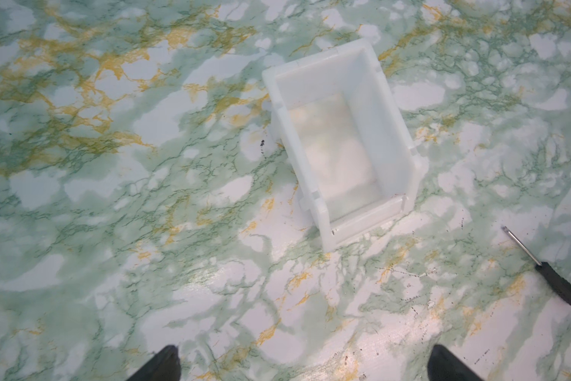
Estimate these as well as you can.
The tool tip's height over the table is 21.3 cm.
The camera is 31.1 cm above the table.
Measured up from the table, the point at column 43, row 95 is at 0.0 cm.
